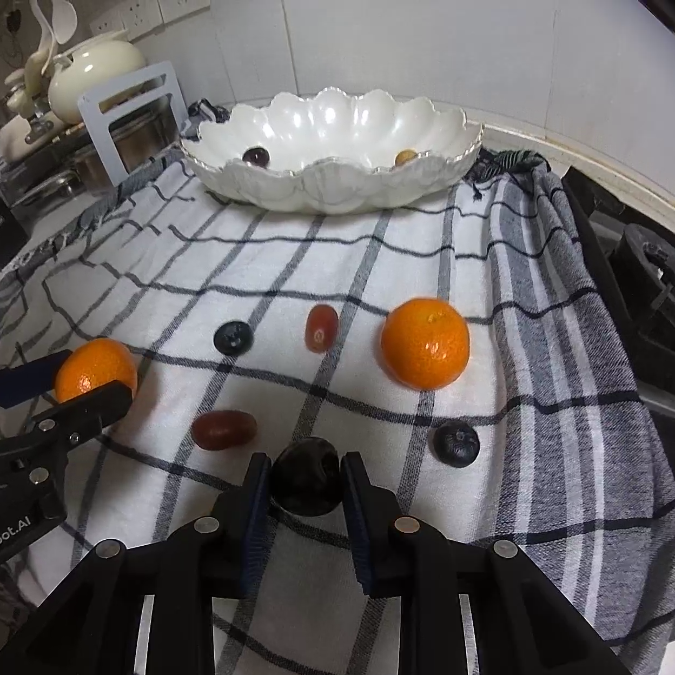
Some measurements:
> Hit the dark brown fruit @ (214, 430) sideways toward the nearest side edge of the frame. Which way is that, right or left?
Left.
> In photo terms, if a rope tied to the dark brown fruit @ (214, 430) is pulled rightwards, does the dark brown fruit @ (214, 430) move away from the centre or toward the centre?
Toward the centre.
